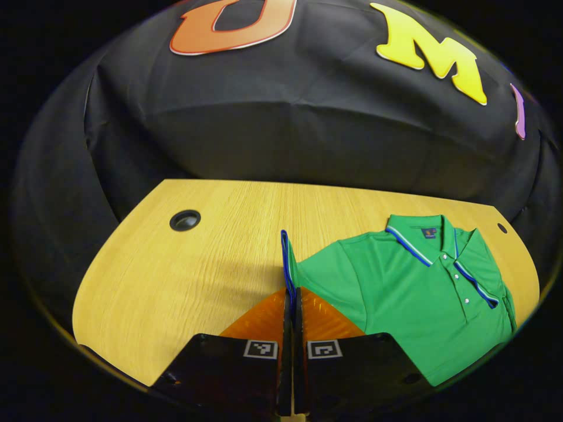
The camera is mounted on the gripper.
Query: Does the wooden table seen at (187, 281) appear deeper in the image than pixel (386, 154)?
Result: No.
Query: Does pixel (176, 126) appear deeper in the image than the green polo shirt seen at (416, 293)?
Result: Yes.
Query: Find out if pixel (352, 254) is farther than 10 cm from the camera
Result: Yes.
